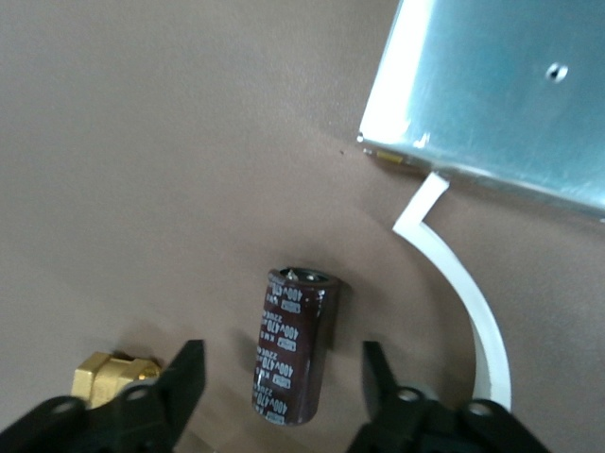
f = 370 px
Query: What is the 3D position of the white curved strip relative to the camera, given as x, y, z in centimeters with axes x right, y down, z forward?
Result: (7.0, 5.3, 13.5)
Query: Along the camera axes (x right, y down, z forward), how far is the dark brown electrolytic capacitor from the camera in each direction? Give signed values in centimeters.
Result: (-0.3, 3.4, 14.7)
